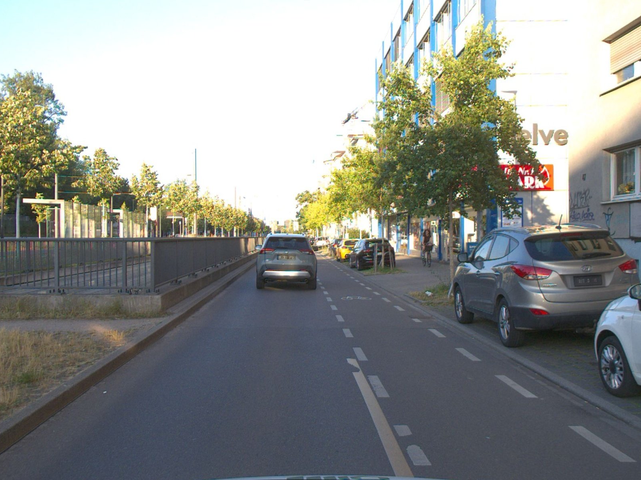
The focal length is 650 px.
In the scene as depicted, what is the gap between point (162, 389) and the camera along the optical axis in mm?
6616

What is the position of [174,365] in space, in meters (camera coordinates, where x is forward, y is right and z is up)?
(8.02, -1.81, -1.48)

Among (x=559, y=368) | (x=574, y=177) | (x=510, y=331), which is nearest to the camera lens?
(x=559, y=368)

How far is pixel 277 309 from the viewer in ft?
47.2

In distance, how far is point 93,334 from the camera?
990 cm

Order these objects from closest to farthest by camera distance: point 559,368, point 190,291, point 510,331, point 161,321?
point 559,368, point 510,331, point 161,321, point 190,291

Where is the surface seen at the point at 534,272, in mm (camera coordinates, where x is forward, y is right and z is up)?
(8862, 2901, -418)

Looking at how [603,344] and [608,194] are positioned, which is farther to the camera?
[608,194]

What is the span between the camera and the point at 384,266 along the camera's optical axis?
2887 centimetres

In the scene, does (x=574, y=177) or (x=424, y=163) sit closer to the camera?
(x=424, y=163)

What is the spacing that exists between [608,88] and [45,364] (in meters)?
15.4

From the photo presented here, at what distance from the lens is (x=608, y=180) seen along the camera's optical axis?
17.1m

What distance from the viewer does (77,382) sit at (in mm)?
6327

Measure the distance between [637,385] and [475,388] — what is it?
1527 mm

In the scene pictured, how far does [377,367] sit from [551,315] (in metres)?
2.50

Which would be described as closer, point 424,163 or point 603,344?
point 603,344

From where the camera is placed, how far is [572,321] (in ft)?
28.2

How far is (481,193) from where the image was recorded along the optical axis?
16.6 m

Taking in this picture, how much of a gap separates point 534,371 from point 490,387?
101 centimetres

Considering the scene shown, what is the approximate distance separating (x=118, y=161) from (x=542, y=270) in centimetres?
2712

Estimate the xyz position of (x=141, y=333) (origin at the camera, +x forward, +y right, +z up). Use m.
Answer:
(10.00, -2.79, -1.38)

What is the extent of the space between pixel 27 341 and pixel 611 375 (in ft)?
23.9

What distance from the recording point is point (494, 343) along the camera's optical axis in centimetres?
976
